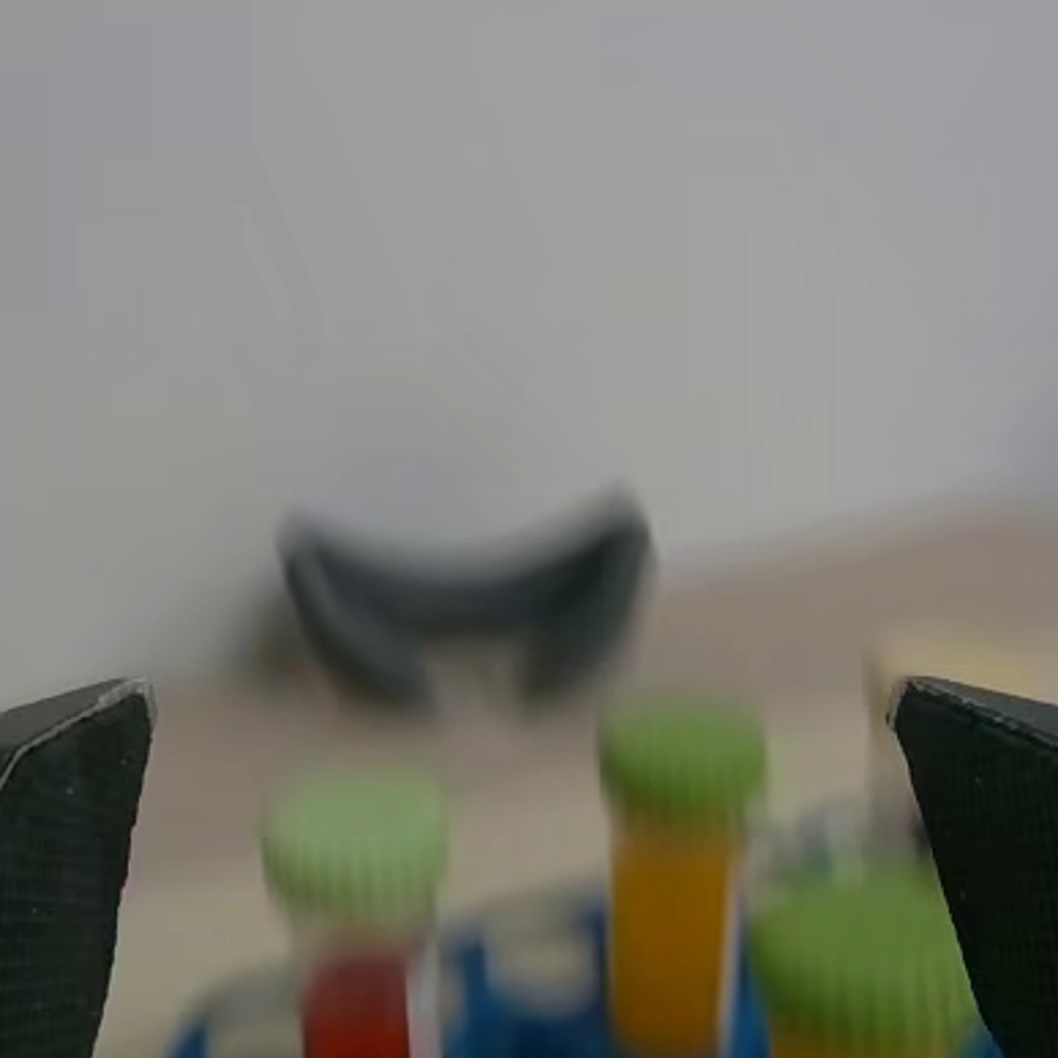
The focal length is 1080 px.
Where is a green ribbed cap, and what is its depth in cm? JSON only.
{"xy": [857, 966], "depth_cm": 15.4}
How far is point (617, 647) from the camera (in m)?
0.514
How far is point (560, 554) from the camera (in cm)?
56.5
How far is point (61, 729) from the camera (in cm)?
8.1
